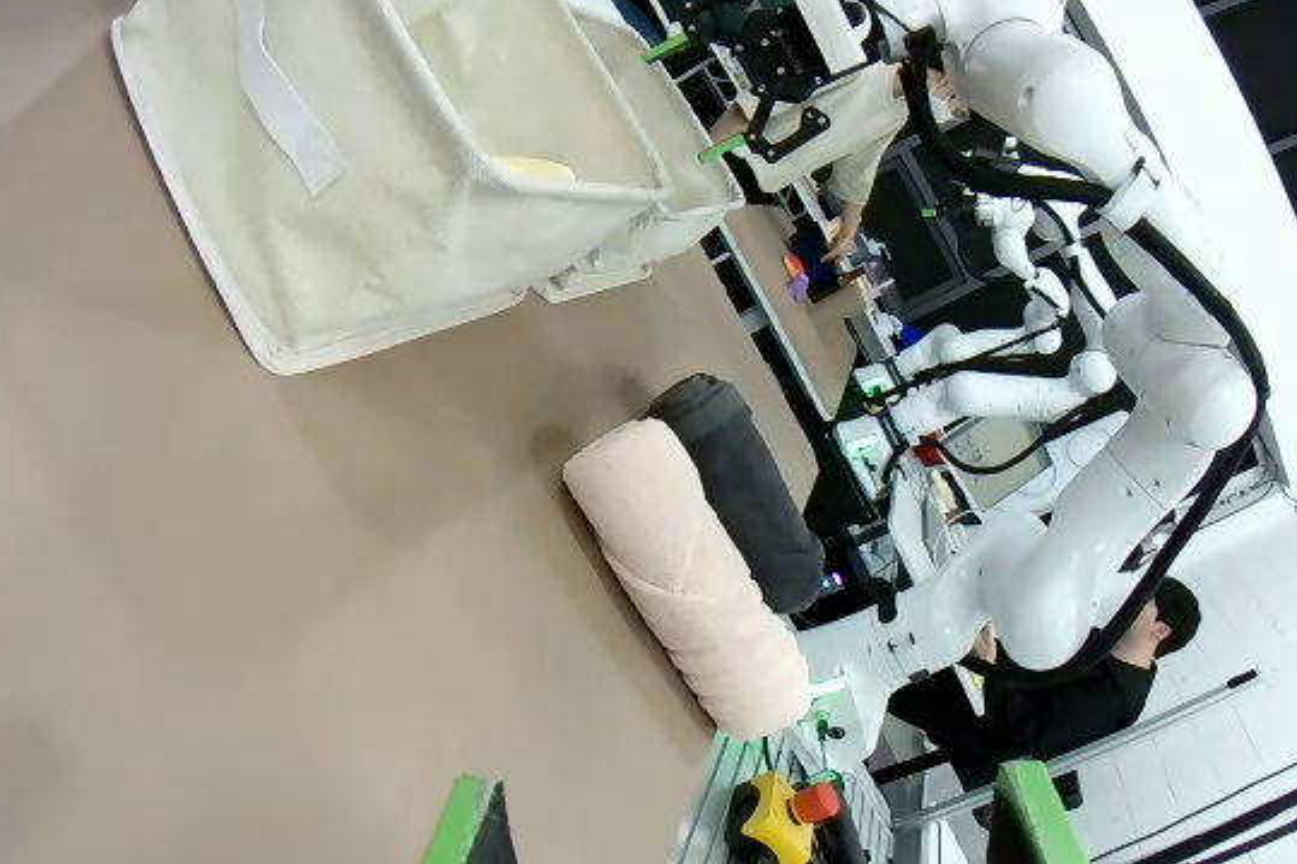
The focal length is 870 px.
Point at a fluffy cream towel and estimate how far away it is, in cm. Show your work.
Position in the image: (674, 559)
Endpoints: (606, 437), (776, 730)
Size in pixels = √((776 − 606)² + (730 − 437)²) = 339 px
Real size ≈ 21.4 cm
Depth = focal length × real size / size in pixels = 870 × 21.4 / 339 = 54.9 cm
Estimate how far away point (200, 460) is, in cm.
28.3
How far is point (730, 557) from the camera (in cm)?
55.2
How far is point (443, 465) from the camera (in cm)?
42.9
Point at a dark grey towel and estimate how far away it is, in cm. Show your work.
Position in the image: (701, 405)
Endpoints: (681, 380), (814, 598)
Size in pixels = √((814 − 681)² + (598 − 380)²) = 255 px
Real size ≈ 20.6 cm
Depth = focal length × real size / size in pixels = 870 × 20.6 / 255 = 70.3 cm
